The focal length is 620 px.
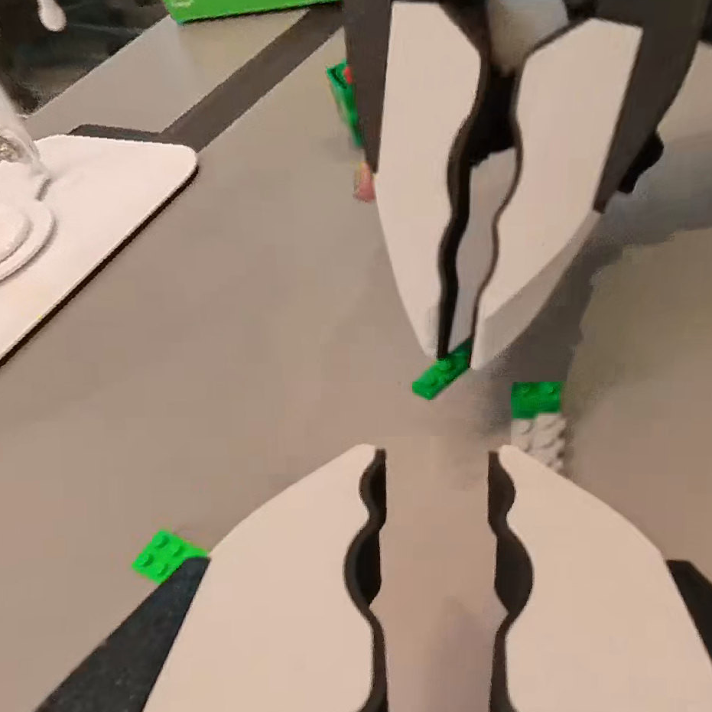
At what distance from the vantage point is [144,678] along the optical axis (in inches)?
2.81

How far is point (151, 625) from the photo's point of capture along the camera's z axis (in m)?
0.080

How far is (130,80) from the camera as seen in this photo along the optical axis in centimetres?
53.9

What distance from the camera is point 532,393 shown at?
0.657 ft

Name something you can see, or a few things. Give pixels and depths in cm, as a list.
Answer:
- small green brick [536, 397]: 19.9 cm
- plate [438, 378]: 19.4 cm

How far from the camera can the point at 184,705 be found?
0.220 ft

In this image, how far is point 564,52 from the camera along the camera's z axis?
0.171 metres

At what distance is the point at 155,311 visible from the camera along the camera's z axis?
320mm
